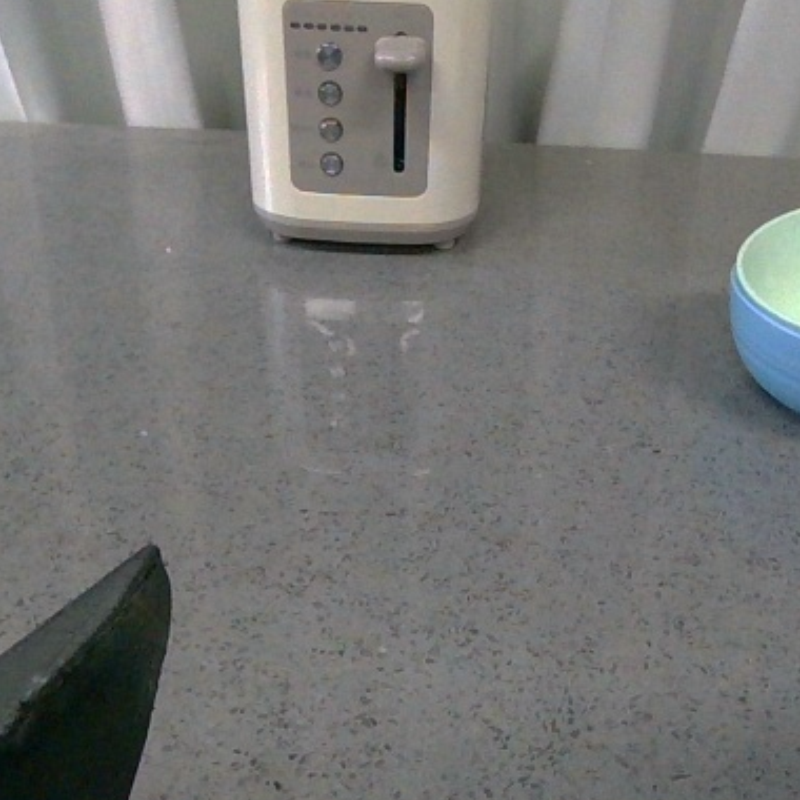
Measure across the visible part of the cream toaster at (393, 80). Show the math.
Actual size: about 14.0 cm
Edge pixels: (245, 72), (485, 85)
Size in the image = sqrt((485 - 245)^2 + (85 - 72)^2) = 240 px
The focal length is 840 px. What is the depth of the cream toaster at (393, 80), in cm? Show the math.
Distance from the camera = focal length * actual size / size in the image = 840 * 14.0 / 240 = 49.0 cm
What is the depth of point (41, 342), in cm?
44.2
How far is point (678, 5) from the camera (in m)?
0.725
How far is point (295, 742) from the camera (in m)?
0.243
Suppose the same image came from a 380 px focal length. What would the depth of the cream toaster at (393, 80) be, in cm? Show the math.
Distance from the camera = focal length * actual size / size in the image = 380 * 14.0 / 240 = 22.2 cm
